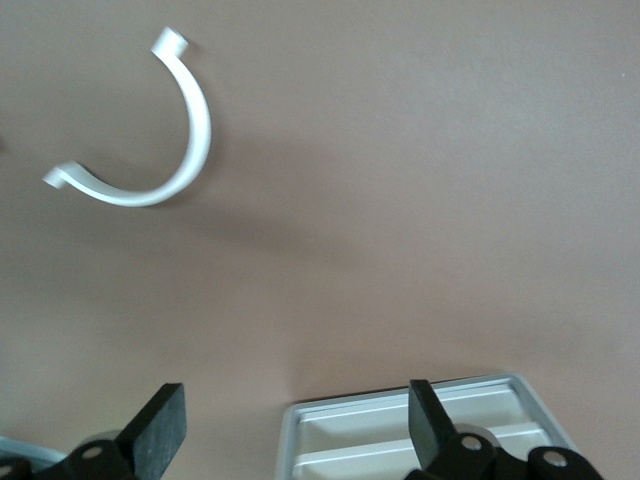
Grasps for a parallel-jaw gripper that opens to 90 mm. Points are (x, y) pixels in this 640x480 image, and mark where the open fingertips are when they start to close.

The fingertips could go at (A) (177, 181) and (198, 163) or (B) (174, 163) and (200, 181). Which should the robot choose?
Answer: B

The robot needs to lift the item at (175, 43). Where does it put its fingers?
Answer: [[170, 164], [198, 189]]

